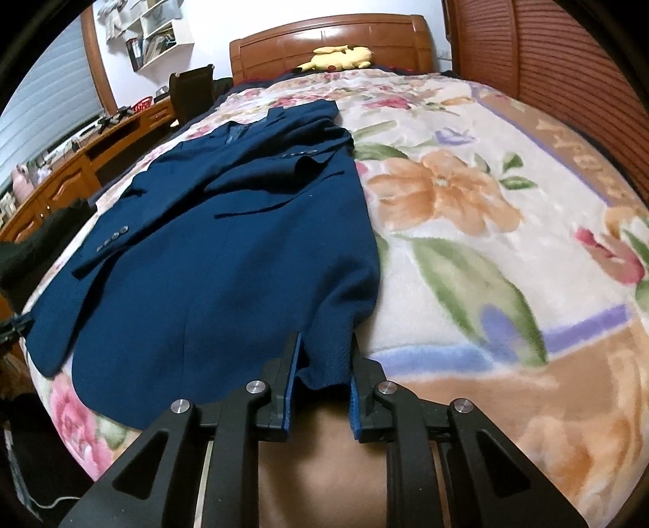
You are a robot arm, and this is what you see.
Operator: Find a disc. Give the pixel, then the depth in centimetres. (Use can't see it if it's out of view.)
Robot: can't see it
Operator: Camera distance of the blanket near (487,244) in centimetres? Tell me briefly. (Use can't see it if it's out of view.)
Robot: The range from the camera to the blanket near (487,244) is 16cm.
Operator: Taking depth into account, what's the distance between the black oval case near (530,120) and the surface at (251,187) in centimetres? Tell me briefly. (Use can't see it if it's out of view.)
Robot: can't see it
